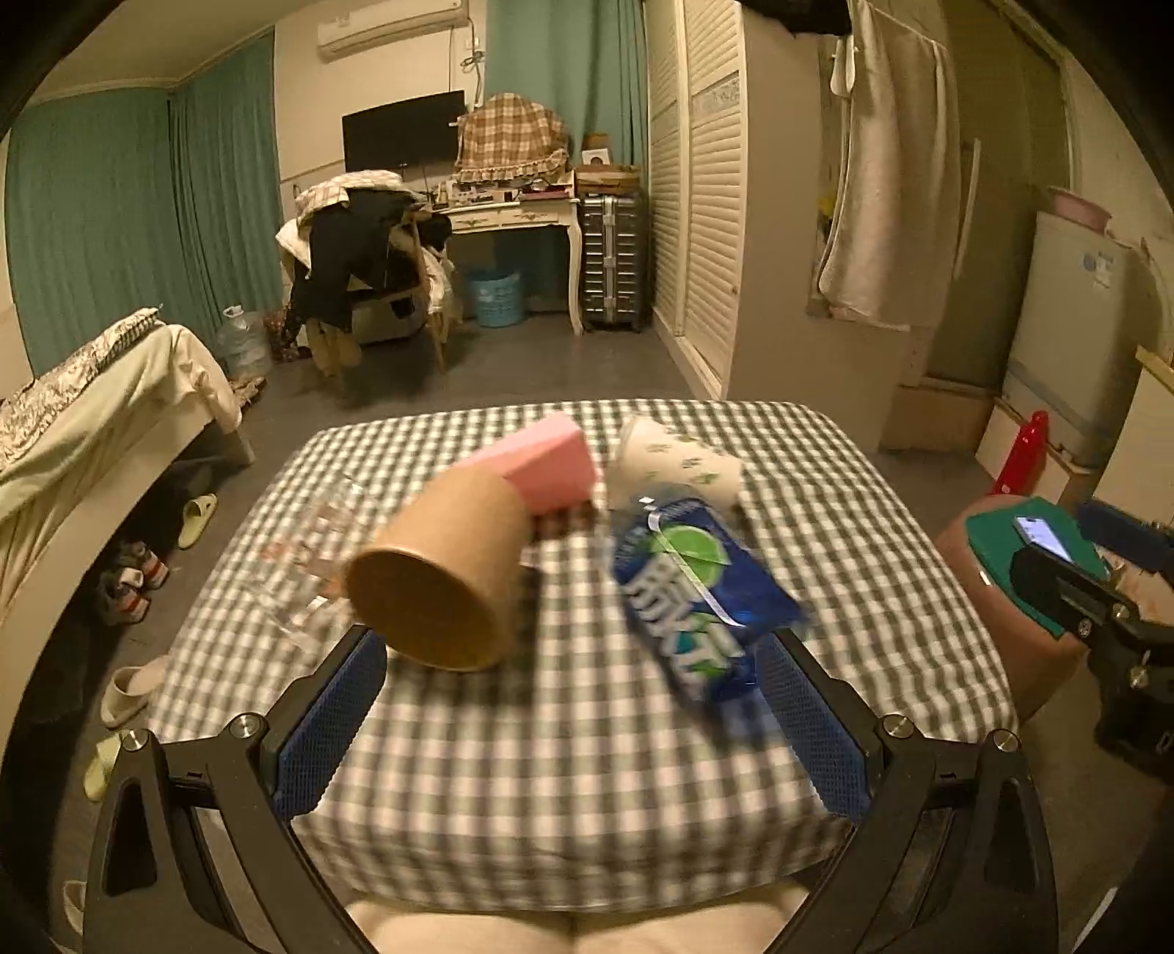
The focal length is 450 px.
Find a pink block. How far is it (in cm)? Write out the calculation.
Position in the image: (544, 459)
Endpoints: (512, 433), (550, 511)
Apparent span = sqrt((550 - 512)^2 + (511 - 433)^2) = 87 px
Actual span: about 5.8 cm
Distance from the camera = focal length * actual span / apparent span = 450 * 5.8 / 87 = 30.0 cm
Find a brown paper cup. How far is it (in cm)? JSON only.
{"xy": [458, 571], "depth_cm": 18.5}
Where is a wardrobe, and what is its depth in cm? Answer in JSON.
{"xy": [748, 352], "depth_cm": 107.9}
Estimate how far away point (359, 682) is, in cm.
9.0
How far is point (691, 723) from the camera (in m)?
0.196
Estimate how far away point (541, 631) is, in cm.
24.6
